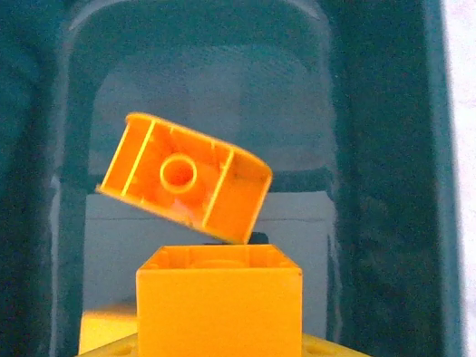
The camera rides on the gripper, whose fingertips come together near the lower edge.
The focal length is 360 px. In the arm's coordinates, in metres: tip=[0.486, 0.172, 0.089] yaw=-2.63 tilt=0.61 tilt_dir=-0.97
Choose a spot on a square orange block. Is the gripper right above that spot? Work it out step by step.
Square orange block: pixel (218, 344)
Going straight down, the gripper lands at: (219, 352)
Gap right in the image ≈ 0.001 m
Gap up in the image ≈ 0.008 m
Image right, in the arm's axes = (cos(yaw), sin(yaw)) = (cos(-2.63), sin(-2.63)) = (-0.872, -0.490)
Image up, in the arm's axes = (-sin(yaw), cos(yaw)) = (0.490, -0.872)
Move = gap right · image right + gap up · image up = 0.001 · (-0.872, -0.490) + 0.008 · (0.490, -0.872) = (0.003, -0.007) m
Target = tip + move = (0.486, 0.172) + (0.003, -0.007) = (0.489, 0.165) m
Length of the move = √(0.003² + (-0.007)²) = 0.008 m
Lined up (within 0.02 m)? 0.008 < 0.02, so yes
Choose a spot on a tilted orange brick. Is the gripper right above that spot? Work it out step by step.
Tilted orange brick: pixel (187, 186)
Going straight down, the gripper lands at: (219, 352)
Gap right in the image ≈ -0.012 m
Gap up in the image ≈ 0.052 m
Image right, in the arm's axes = (cos(yaw), sin(yaw)) = (cos(-2.63), sin(-2.63)) = (-0.872, -0.490)
Image up, in the arm's axes = (-sin(yaw), cos(yaw)) = (0.490, -0.872)
Move = gap right · image right + gap up · image up = -0.012 · (-0.872, -0.490) + 0.052 · (0.490, -0.872) = (0.036, -0.039) m
Target = tip + move = (0.486, 0.172) + (0.036, -0.039) = (0.522, 0.133) m
Length of the move = √(0.036² + (-0.039)²) = 0.053 m
Lined up (within 0.02 m)? 0.053 ≥ 0.02, so no
